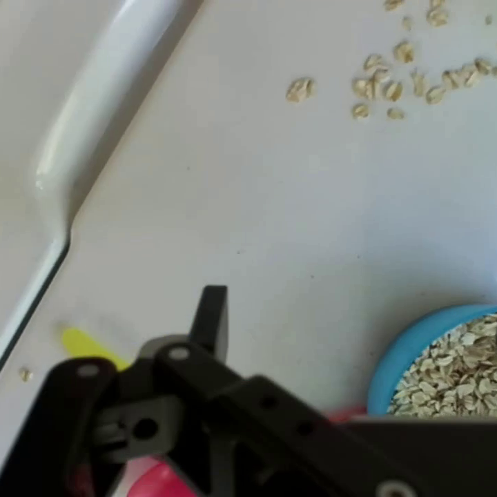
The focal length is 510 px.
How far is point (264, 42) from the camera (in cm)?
23.5
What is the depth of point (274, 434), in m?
0.083
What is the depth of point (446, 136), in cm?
24.6
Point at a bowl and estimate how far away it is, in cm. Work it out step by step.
Pixel: (395, 362)
Edge pixels: (368, 397), (469, 305)
Apparent size = √((469 - 368)² + (397 - 305)²) = 137 px
Real size ≈ 6.4 cm
Distance from the camera = focal length × real size / apparent size = 510 × 6.4 / 137 = 23.8 cm
